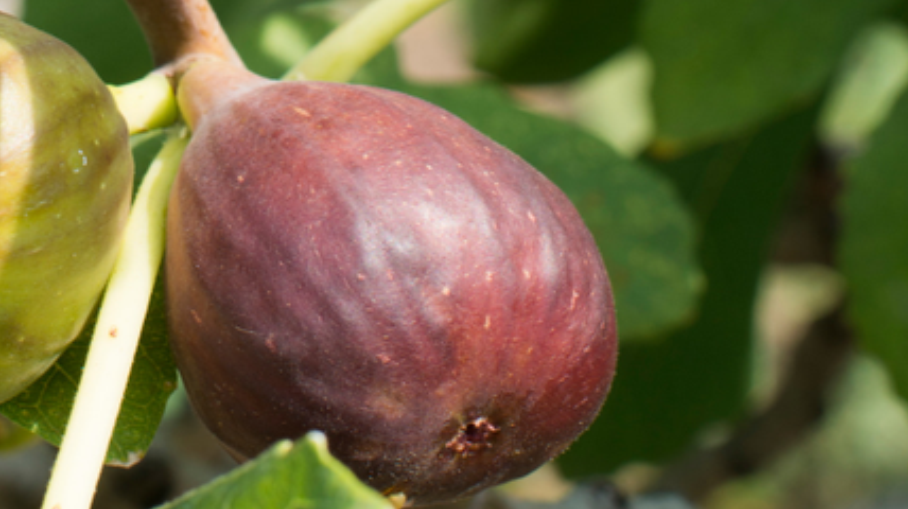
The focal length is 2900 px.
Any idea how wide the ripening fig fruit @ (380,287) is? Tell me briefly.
41 mm wide.

